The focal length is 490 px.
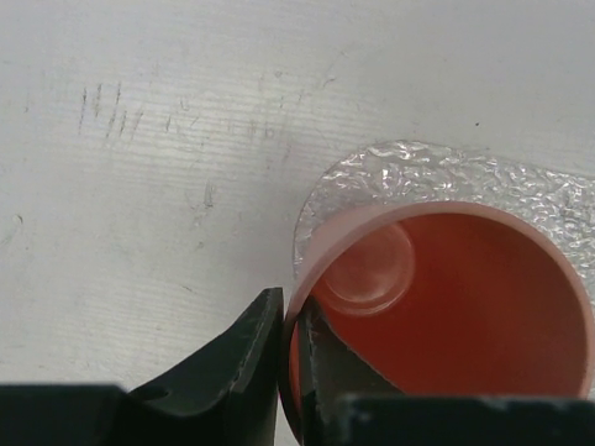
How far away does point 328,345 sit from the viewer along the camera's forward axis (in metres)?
0.10

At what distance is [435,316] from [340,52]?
13.6 centimetres

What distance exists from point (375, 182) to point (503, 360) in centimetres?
11.9

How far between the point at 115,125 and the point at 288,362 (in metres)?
0.17

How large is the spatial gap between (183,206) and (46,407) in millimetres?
224

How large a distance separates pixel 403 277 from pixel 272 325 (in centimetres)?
14.2

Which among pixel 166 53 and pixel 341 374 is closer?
pixel 341 374

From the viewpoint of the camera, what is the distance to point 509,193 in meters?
0.26

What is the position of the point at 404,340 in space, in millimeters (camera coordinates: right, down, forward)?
(47, 52, 212)

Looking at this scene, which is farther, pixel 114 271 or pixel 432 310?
pixel 114 271

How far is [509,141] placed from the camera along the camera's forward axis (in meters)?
0.25

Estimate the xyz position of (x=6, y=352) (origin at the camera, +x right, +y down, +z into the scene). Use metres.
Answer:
(-0.156, 0.069, 0.257)

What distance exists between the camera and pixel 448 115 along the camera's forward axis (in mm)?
250

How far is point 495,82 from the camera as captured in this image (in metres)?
0.25

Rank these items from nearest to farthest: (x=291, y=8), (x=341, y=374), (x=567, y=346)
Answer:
(x=341, y=374) < (x=567, y=346) < (x=291, y=8)

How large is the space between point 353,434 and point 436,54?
0.24m

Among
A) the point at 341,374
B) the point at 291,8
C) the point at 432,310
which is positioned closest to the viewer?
the point at 341,374

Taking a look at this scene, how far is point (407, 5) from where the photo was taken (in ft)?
0.80

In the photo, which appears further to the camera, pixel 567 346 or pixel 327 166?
pixel 327 166

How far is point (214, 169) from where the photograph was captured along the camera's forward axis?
0.25 meters

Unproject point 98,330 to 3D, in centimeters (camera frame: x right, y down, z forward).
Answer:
(-10.6, 5.7, 25.7)

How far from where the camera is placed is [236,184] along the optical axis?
0.25 m

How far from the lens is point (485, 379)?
0.526 feet
